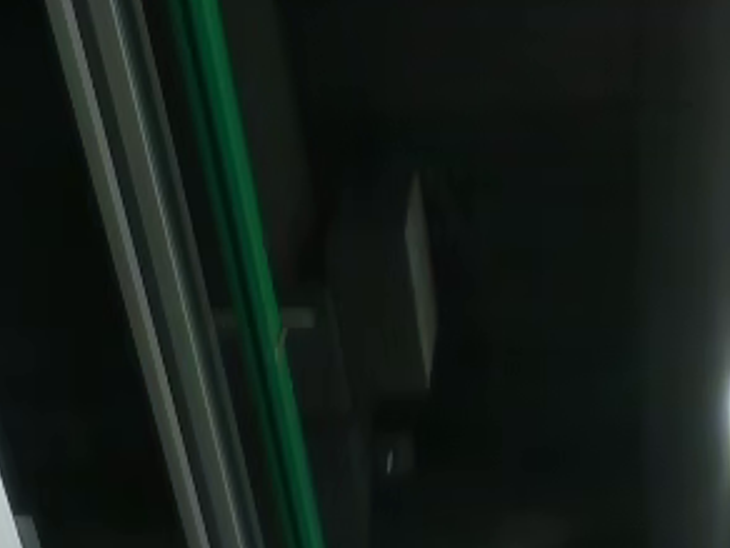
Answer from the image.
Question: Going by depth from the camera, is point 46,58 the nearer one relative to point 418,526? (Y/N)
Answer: Y

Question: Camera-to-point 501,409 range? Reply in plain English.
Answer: Point 501,409 lies at roughly 2.69 meters from the camera.

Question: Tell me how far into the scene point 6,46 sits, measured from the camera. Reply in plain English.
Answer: Relative to the camera, point 6,46 sits at a depth of 2.07 meters.

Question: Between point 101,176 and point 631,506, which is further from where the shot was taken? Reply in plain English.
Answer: Of point 631,506 and point 101,176, the one with the larger depth is point 631,506.

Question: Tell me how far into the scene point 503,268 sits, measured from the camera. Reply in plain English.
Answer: Measured from the camera, point 503,268 is 2.53 meters away.

